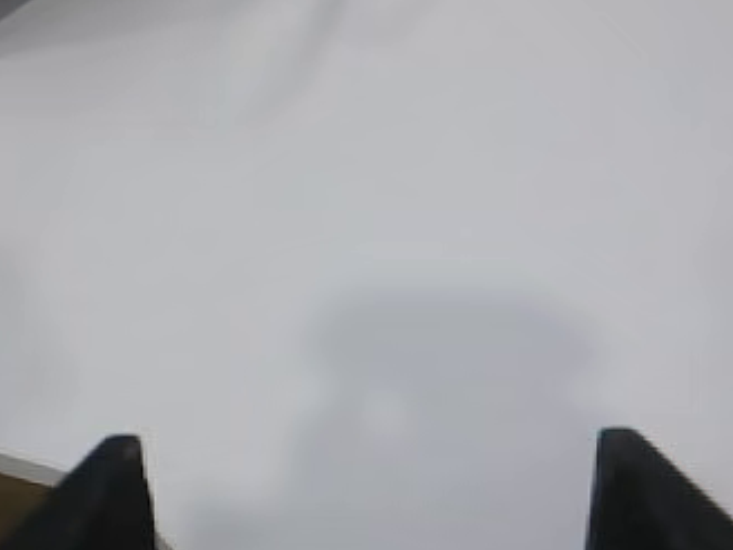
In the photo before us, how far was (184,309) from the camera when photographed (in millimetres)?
412

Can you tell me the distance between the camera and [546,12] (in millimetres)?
530

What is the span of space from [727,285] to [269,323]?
189 millimetres

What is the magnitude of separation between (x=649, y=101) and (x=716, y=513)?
1.410ft

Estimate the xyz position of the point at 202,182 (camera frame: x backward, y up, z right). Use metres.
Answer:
(-0.447, 0.038, -0.067)

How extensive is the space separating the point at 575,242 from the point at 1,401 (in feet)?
0.759

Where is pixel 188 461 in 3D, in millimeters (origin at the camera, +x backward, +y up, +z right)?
(-378, -64, -61)

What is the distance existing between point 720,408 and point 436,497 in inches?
4.65

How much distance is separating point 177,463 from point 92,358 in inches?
2.04

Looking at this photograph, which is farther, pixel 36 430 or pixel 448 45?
pixel 448 45

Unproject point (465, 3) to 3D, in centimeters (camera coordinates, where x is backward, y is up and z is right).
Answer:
(-52.7, 13.0, 4.8)

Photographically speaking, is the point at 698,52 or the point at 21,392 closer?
the point at 21,392

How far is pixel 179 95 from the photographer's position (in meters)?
0.472

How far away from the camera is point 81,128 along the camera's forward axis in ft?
1.492

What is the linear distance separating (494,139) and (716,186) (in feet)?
0.325

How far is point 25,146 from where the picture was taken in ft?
1.464

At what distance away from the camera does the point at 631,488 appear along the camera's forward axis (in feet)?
0.335

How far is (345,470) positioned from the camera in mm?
383

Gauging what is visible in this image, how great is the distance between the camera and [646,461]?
108 mm

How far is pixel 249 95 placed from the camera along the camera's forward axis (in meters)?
0.477
